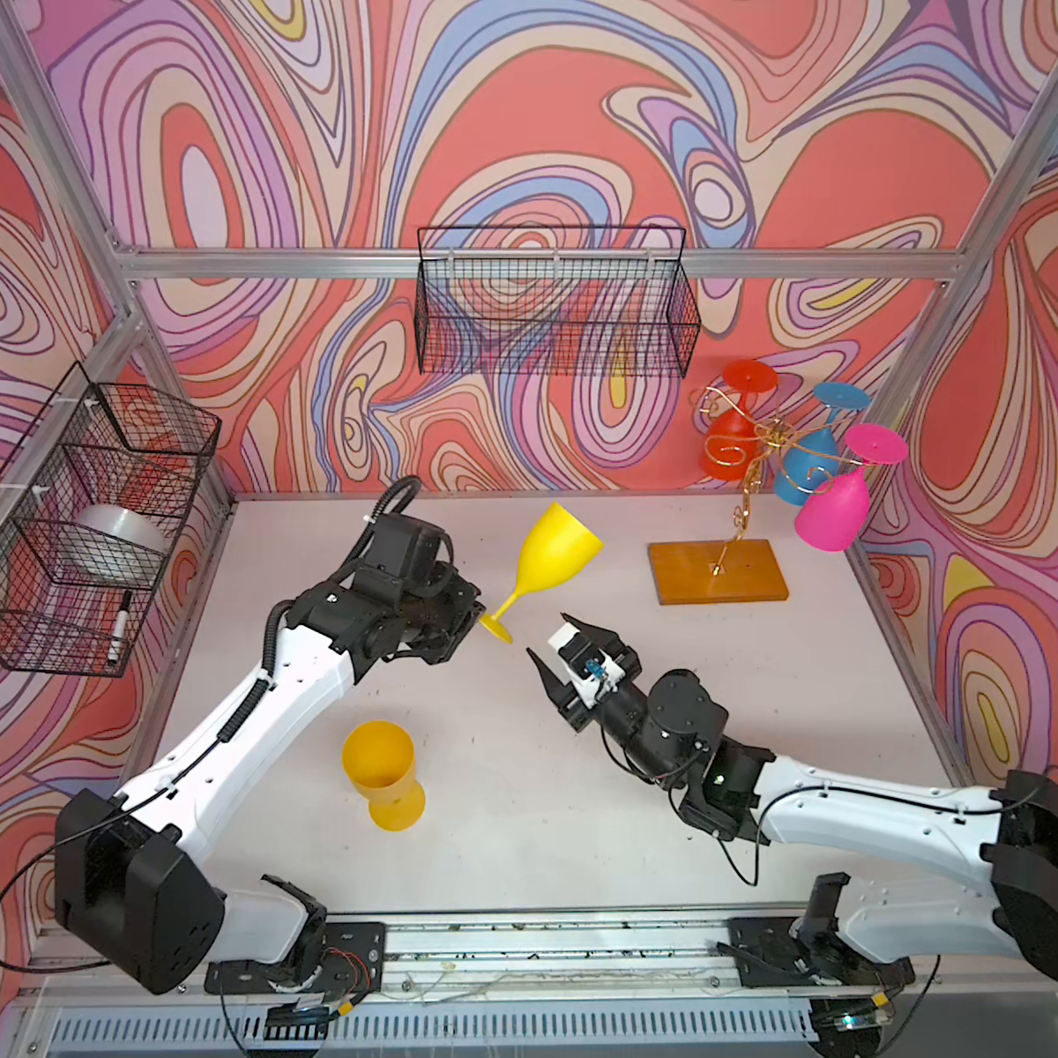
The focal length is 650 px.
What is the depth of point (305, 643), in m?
0.522
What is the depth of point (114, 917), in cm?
42.0
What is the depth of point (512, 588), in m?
0.793
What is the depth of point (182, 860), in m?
0.393
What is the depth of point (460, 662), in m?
0.728
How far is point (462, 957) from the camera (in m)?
0.759
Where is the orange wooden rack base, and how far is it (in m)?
(723, 570), 1.103 m
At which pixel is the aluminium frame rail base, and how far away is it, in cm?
(624, 983), 73.8 cm
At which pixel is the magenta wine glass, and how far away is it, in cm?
(820, 524), 93.5 cm
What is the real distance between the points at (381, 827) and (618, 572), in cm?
55.3
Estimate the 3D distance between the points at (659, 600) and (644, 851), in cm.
40.6
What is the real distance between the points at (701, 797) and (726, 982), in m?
0.315
